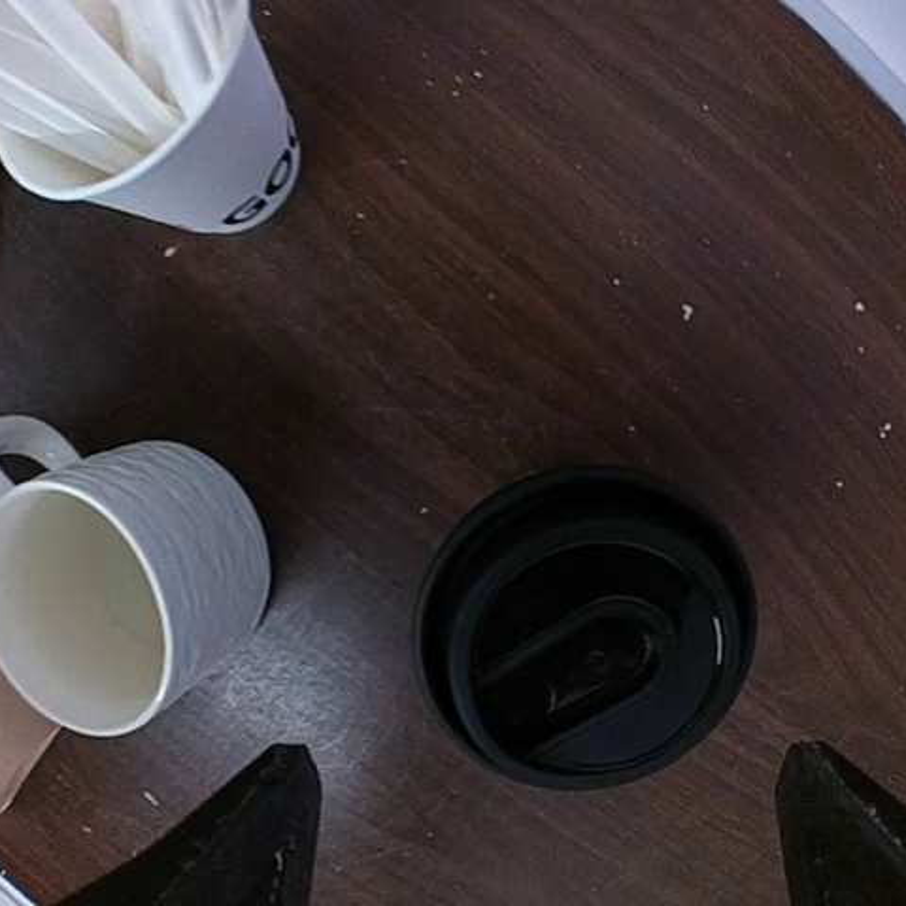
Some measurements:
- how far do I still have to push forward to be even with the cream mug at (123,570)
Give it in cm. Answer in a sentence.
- Depth-wise, along the approach, the cream mug at (123,570) lies in front of the fingers by 13.8 centimetres.
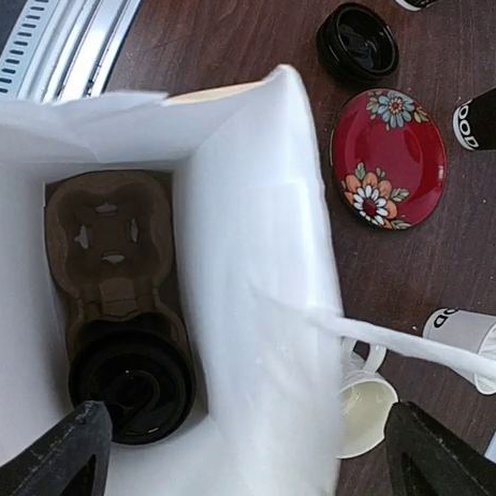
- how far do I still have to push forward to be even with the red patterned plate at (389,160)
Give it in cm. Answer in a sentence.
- Depth-wise, along the approach, the red patterned plate at (389,160) lies in front of the fingers by 31.9 centimetres.
